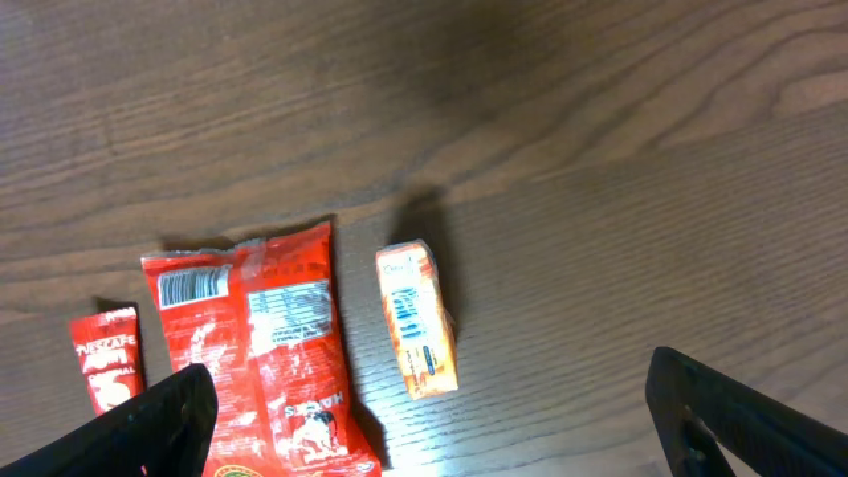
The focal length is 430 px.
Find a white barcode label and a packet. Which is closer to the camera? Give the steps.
White barcode label: pixel (190, 285), depth ~ 23.5 cm
Packet: pixel (414, 309), depth ~ 20.8 cm
Compare the depths: 20.8 < 23.5
Closer to the camera: packet
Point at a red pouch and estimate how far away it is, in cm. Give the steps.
Position in the image: (104, 333)
Edge pixels: (81, 369), (138, 352)
Apparent span = sqrt((138 - 81)**2 + (369 - 352)**2) = 59 px
Real span ~ 3.4 cm
Distance from the camera = focal length * real span / apparent span = 430 * 3.4 / 59 = 24.8 cm
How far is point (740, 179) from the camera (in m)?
0.25
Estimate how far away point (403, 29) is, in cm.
25.9
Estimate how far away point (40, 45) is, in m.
0.27
